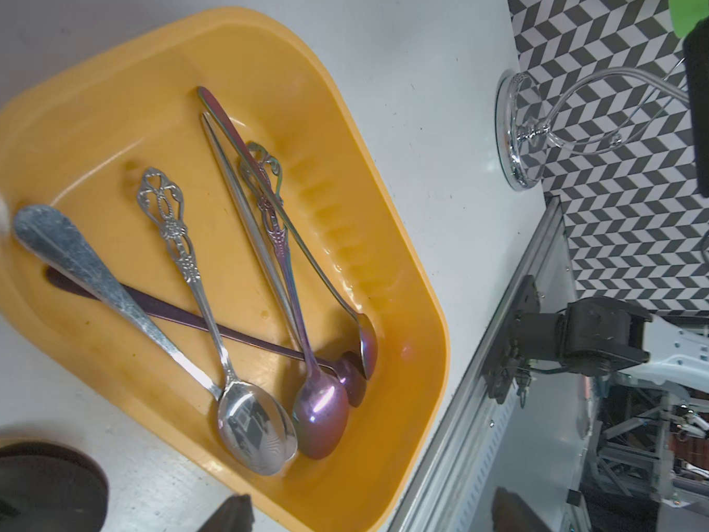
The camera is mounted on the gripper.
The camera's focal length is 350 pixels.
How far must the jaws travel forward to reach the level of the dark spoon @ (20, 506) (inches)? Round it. 1 in
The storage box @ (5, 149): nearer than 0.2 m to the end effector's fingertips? yep
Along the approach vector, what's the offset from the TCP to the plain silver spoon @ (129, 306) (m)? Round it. 0.09 m
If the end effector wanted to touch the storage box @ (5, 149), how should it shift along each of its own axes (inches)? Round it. left 4 in, up 3 in, forward 2 in
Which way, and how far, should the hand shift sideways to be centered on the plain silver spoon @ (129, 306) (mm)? left 110 mm
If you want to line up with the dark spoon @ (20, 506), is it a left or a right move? left
